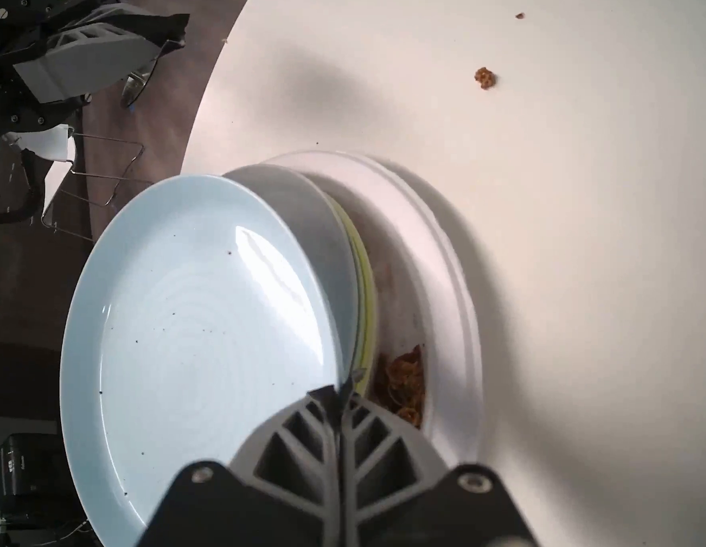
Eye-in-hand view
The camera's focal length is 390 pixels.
How far does the camera sit from the point at (397, 363)? Measure in cm. No need to be exact. -> roughly 16 centimetres
The point at (66, 234) or the point at (686, 523), which one's closer? -> the point at (686, 523)
What distance is the point at (477, 353) from the camera at? Measure in cm. No need to be exact. -> roughly 13 centimetres
Compared with the point at (144, 375), is the point at (238, 427) farther from the camera? -> no
